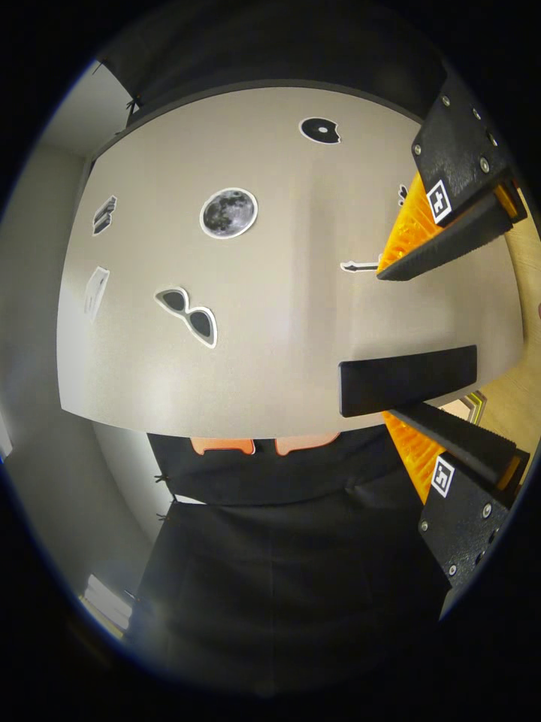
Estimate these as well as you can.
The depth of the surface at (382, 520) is seventy-six centimetres.
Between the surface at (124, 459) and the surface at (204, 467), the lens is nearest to the surface at (204, 467).
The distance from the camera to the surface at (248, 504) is one hundred three centimetres.
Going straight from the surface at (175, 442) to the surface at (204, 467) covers nineteen centimetres.
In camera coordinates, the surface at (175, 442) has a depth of one hundred centimetres.
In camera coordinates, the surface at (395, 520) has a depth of seventy-three centimetres.
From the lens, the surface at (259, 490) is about one hundred centimetres away.
